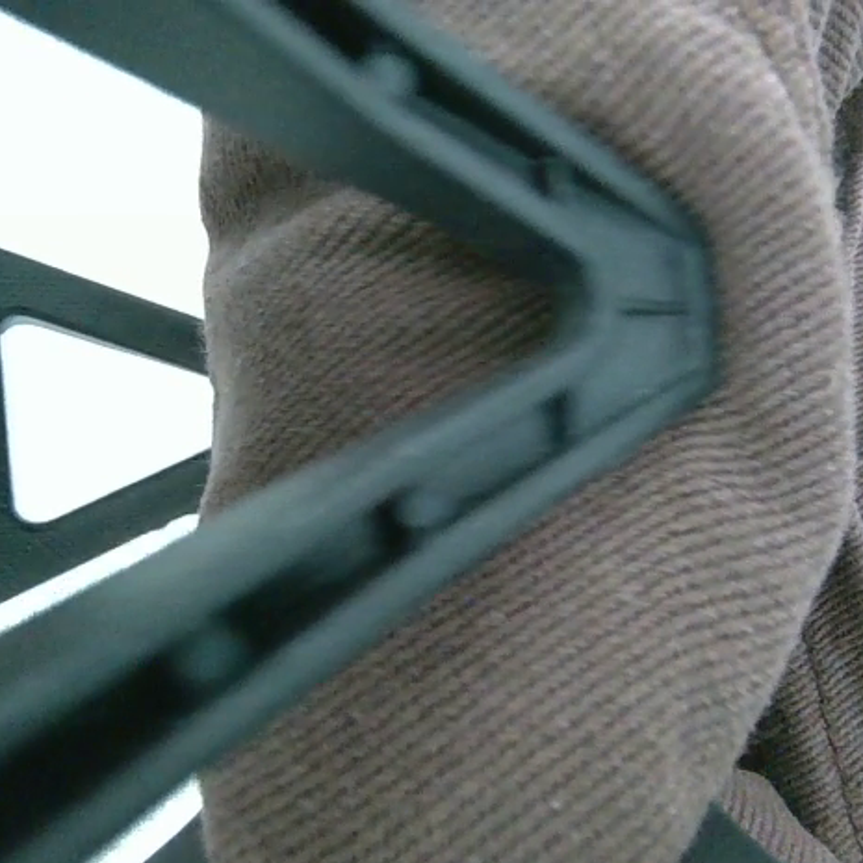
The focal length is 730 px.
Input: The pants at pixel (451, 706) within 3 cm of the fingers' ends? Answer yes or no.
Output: no
